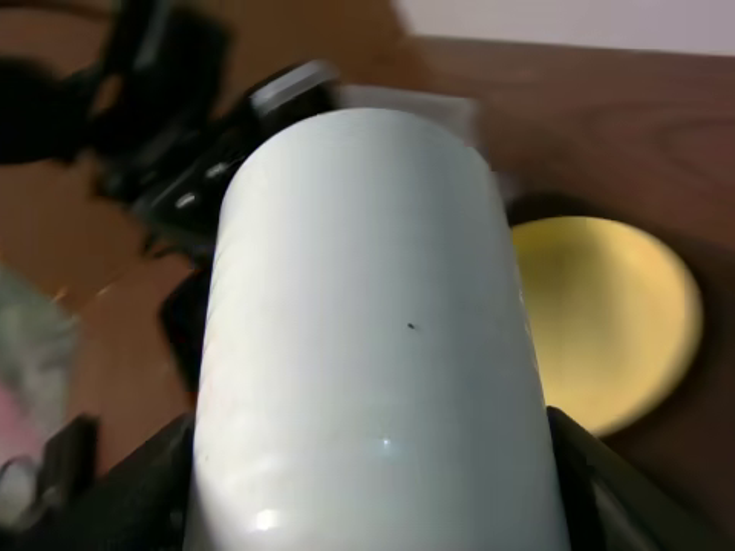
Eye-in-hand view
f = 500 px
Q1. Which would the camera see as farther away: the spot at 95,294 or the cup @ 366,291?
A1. For the spot at 95,294 versus the cup @ 366,291, the deeper object is the spot at 95,294.

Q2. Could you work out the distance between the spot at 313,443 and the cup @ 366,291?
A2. The distance from the spot at 313,443 to the cup @ 366,291 is 1.0 inches.

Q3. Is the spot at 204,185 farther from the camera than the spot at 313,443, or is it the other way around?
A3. For the spot at 204,185 versus the spot at 313,443, the deeper object is the spot at 204,185.

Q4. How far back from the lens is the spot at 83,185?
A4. The camera is separated from the spot at 83,185 by 32.3 inches.

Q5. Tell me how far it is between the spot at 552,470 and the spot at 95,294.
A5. The spot at 552,470 and the spot at 95,294 are 38.6 inches apart.

